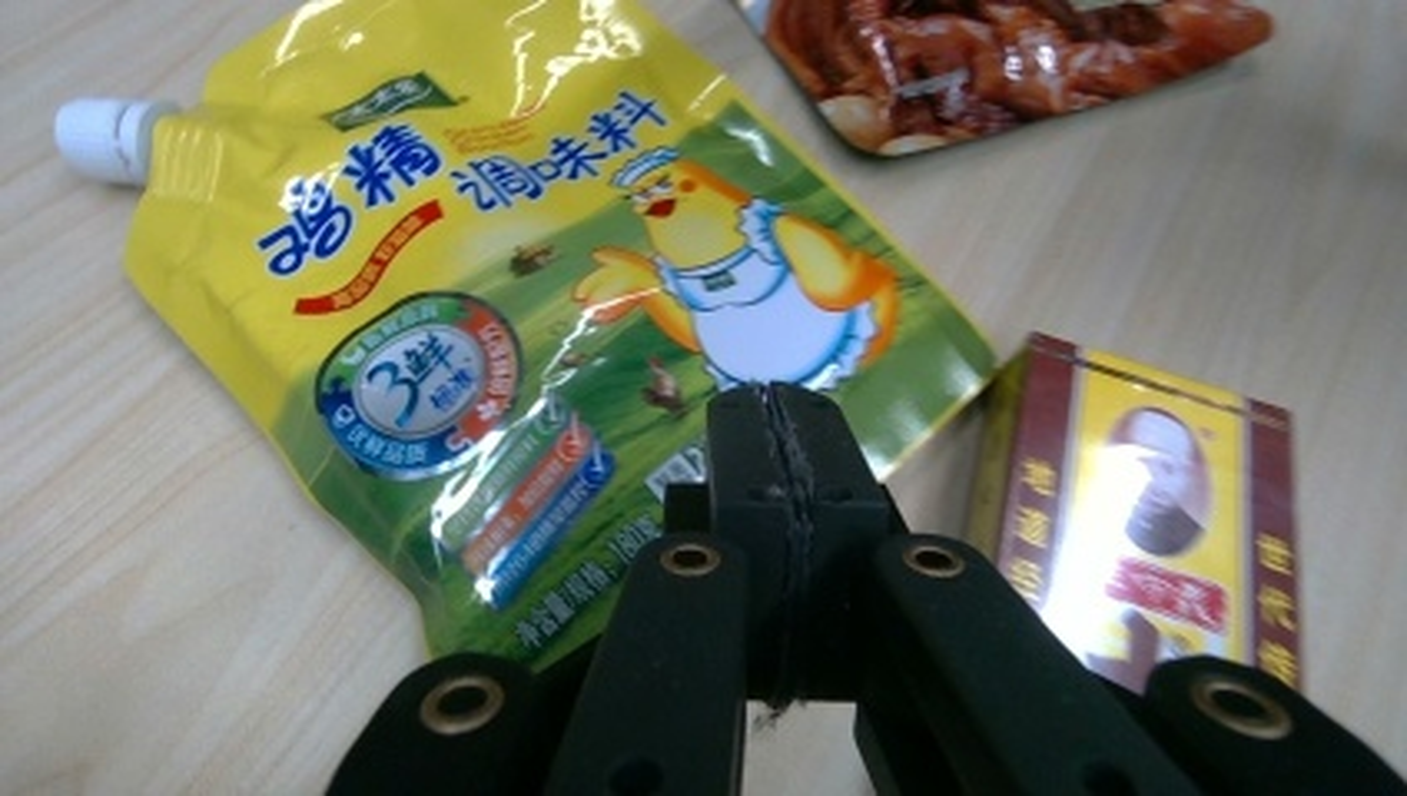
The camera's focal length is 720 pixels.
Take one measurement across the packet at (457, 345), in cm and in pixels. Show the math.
Actual size ≈ 14.5 cm
Edge pixels: (295, 476), (752, 107)
Apparent size = √((752 − 295)² + (476 − 107)²) = 587 px
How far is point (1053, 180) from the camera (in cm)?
21.1
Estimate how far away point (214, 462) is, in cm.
15.9
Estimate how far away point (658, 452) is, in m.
0.142
